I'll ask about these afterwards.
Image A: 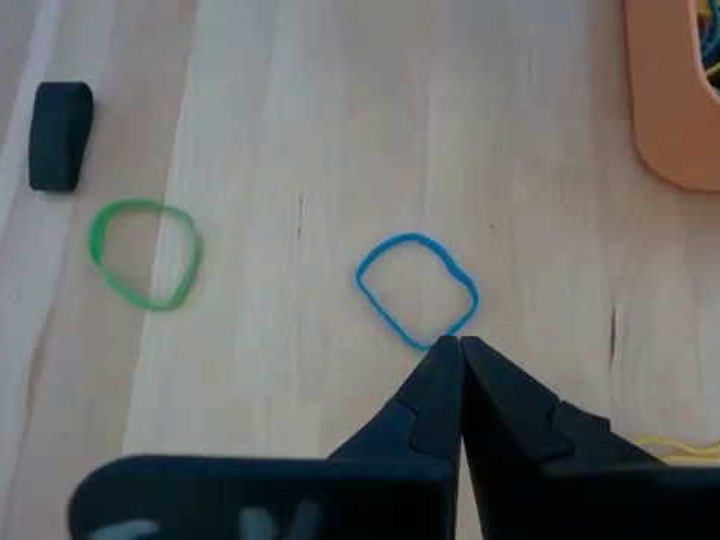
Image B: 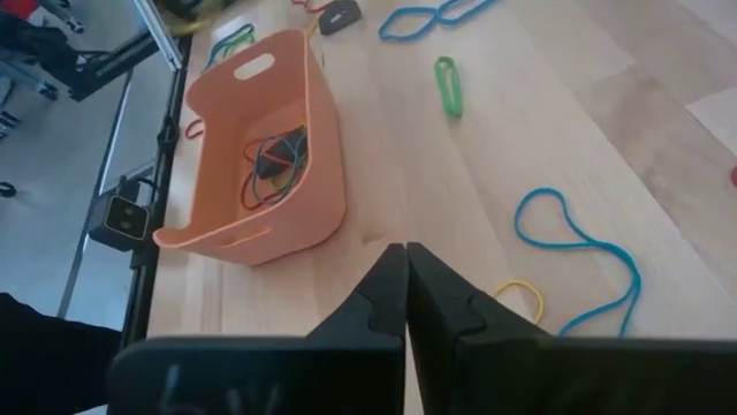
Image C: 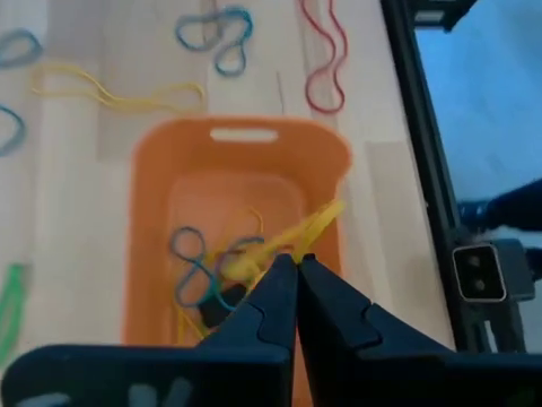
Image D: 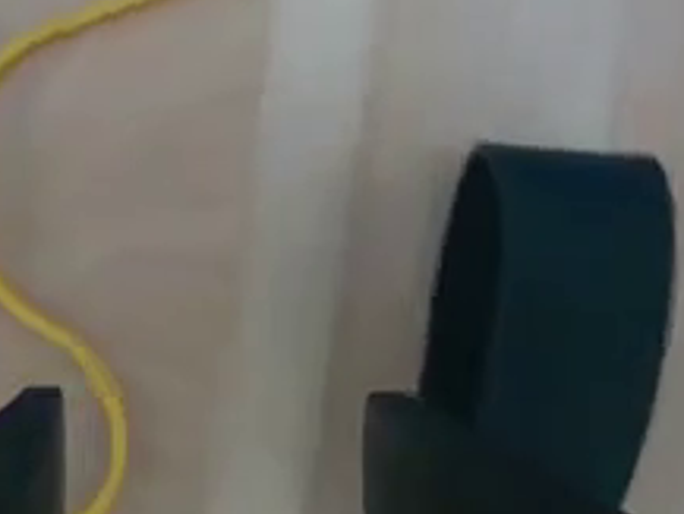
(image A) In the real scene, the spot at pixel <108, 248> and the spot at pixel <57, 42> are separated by 133 mm, point to point.
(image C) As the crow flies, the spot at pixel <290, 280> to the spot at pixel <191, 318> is 207 mm.
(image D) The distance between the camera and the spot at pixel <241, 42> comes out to 134 mm.
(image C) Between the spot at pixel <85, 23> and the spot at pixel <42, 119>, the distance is 101 mm.
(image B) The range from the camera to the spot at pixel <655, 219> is 219 mm.
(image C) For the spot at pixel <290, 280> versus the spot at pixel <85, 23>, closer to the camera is the spot at pixel <290, 280>.
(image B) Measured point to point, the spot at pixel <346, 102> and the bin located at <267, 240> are 182 mm apart.
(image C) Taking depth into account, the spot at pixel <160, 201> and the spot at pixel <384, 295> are 194 mm apart.
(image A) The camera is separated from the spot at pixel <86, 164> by 274 mm.
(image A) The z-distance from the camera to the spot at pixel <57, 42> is 294 mm.
